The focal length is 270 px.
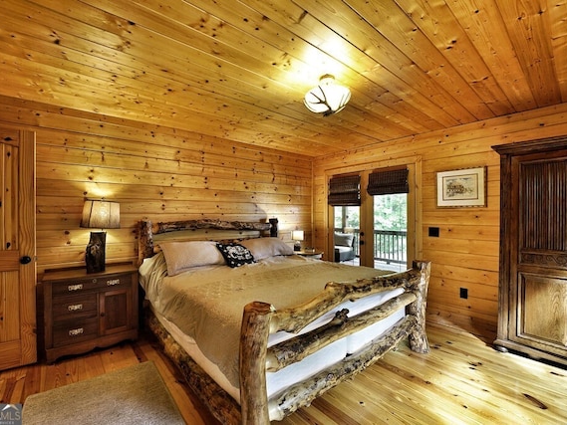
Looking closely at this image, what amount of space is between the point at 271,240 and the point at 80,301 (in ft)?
7.23

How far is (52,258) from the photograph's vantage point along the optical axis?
275cm

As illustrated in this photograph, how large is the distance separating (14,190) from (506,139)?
492 centimetres

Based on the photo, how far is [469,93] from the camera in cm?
252

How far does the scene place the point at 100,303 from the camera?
103 inches

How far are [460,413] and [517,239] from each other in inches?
66.5

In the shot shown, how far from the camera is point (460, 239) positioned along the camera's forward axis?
337 centimetres

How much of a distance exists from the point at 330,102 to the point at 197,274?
6.50ft

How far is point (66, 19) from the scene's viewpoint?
1.51 meters

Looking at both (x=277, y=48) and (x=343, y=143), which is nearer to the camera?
(x=277, y=48)

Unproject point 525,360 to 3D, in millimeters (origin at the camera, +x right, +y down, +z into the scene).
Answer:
(2221, 1364, 2579)

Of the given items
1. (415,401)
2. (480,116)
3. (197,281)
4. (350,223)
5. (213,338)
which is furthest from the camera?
(350,223)

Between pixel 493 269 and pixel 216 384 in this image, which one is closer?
pixel 216 384

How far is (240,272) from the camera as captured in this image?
2763 mm

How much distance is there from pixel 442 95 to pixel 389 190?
159 centimetres

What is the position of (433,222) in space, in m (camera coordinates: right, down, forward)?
(1.94, 0.13, 3.61)

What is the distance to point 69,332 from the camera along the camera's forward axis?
8.08ft

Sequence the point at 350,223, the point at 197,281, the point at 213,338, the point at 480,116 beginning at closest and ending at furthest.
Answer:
the point at 213,338, the point at 197,281, the point at 480,116, the point at 350,223

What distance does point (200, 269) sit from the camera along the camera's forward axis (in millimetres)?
2868

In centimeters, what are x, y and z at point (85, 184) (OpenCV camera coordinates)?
(-214, -30, 291)

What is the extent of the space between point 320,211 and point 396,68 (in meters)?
3.14

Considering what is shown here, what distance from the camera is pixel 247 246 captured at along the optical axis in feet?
11.7

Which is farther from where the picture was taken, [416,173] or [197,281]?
[416,173]
